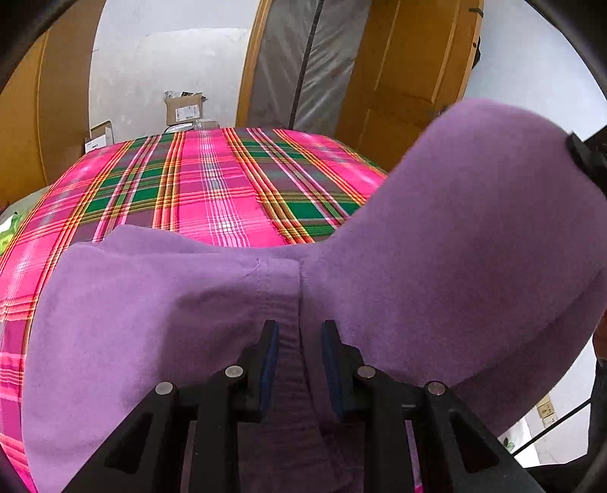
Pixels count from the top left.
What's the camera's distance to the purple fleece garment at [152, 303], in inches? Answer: Around 4.8in.
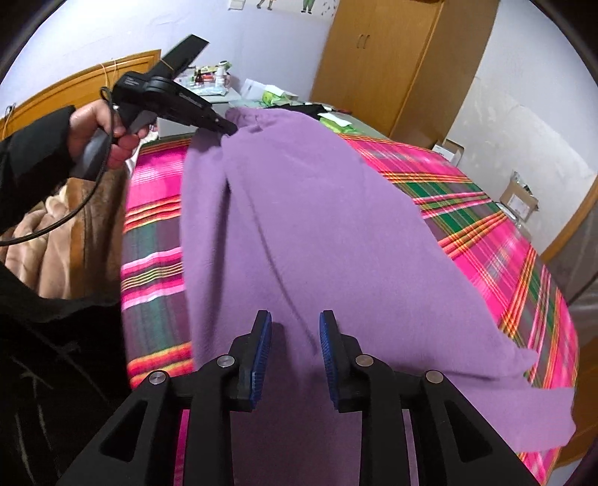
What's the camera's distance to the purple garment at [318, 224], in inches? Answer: Around 7.5in.
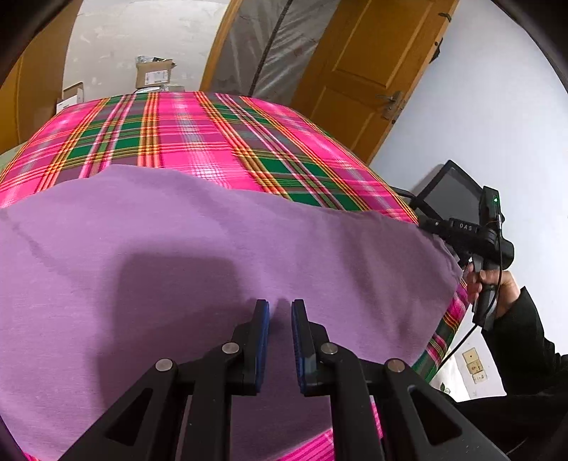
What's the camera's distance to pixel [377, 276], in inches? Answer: Around 7.7in.
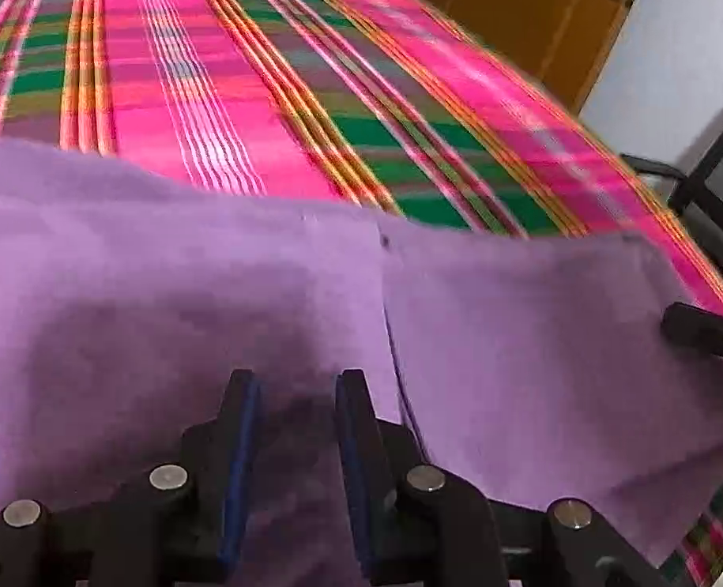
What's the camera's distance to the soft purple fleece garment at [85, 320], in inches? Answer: Around 4.9in.
